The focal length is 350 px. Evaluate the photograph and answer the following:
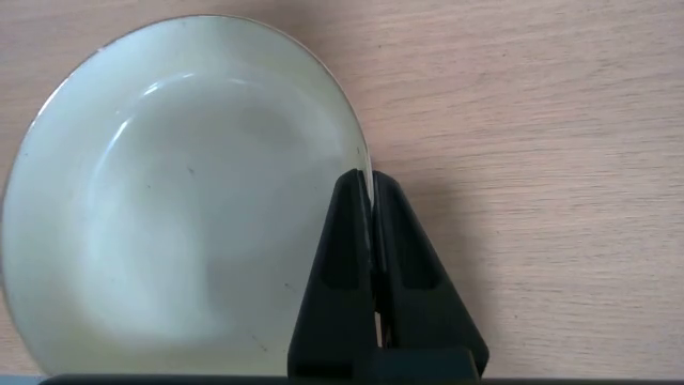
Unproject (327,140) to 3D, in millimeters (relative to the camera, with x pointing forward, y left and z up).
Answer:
(143, 6, 21)

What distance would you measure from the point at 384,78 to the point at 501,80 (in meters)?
0.05

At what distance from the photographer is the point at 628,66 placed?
0.496 feet

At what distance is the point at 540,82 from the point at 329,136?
0.326 feet

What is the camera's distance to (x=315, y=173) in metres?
0.14

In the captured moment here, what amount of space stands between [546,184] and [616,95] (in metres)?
0.05

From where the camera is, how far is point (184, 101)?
6.03 inches

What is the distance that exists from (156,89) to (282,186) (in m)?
0.07

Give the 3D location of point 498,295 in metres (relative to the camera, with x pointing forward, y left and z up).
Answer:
(0.137, -0.062, -0.041)

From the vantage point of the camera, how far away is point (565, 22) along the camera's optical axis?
0.15 meters

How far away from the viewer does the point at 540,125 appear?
0.15m

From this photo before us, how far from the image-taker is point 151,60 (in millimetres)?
147

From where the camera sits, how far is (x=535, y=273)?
0.450 ft

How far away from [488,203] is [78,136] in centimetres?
18.1

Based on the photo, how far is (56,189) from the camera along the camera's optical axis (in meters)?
0.15

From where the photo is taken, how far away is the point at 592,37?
0.506 ft

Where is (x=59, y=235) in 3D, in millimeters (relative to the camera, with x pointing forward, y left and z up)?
(150, 123, -19)

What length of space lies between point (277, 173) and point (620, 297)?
0.467 feet
